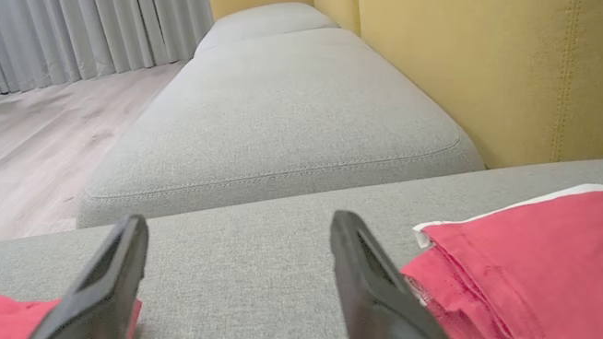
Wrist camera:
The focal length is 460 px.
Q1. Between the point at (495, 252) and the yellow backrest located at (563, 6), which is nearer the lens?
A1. point at (495, 252)

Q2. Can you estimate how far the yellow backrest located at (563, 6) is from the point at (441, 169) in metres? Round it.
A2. 0.21

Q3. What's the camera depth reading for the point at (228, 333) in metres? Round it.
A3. 0.25

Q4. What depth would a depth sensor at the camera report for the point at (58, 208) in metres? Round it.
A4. 1.33

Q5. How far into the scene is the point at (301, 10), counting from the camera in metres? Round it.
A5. 2.13

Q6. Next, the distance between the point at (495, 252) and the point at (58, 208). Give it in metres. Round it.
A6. 1.38

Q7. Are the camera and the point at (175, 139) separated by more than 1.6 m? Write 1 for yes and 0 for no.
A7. 0

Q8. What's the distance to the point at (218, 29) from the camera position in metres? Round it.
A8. 2.08

